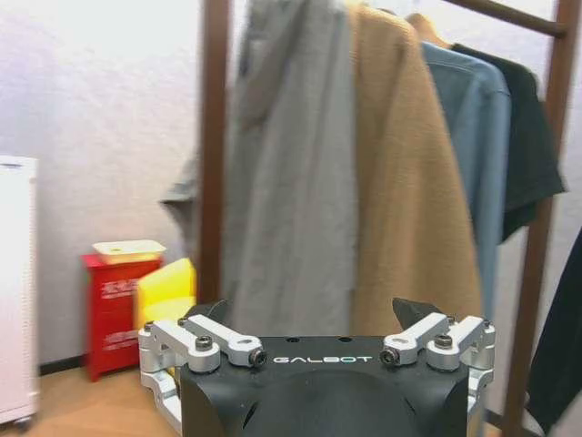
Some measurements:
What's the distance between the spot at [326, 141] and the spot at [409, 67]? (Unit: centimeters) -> About 12.0 cm
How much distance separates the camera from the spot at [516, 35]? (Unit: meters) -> About 1.380 m
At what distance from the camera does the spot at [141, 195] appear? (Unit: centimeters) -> About 163.2 cm
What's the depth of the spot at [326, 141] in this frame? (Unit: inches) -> About 15.9 in
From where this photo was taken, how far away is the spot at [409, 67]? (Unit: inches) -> About 15.4 in
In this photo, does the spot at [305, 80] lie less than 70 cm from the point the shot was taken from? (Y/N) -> Y
